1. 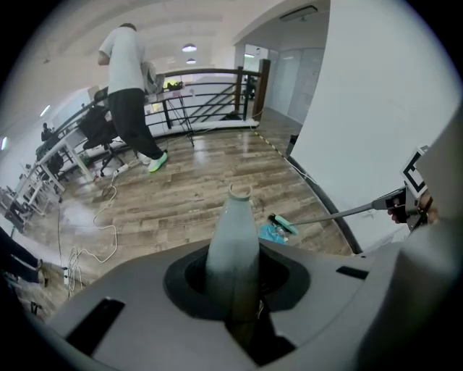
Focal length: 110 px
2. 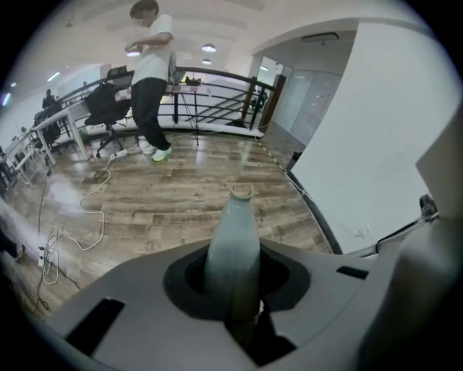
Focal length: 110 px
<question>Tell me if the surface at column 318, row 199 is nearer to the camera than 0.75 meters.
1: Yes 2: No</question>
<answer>2</answer>
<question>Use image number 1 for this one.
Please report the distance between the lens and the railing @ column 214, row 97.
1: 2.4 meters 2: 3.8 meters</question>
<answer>1</answer>
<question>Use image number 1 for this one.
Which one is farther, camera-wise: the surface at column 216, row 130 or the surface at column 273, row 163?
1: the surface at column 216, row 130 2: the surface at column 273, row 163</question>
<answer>1</answer>
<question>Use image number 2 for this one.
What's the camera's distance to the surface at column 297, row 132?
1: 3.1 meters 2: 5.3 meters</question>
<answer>1</answer>
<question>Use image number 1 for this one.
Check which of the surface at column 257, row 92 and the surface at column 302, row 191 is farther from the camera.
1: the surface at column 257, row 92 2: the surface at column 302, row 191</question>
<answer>1</answer>
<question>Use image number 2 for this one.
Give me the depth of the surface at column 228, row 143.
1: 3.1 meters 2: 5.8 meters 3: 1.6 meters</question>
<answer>3</answer>
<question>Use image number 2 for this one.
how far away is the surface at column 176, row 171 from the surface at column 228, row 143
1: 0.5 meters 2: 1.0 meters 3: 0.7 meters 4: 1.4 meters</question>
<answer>2</answer>
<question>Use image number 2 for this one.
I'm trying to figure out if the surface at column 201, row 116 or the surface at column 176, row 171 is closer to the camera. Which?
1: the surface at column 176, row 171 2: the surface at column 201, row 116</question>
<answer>1</answer>
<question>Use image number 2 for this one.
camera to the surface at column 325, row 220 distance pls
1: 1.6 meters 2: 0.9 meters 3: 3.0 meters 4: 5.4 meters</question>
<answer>2</answer>
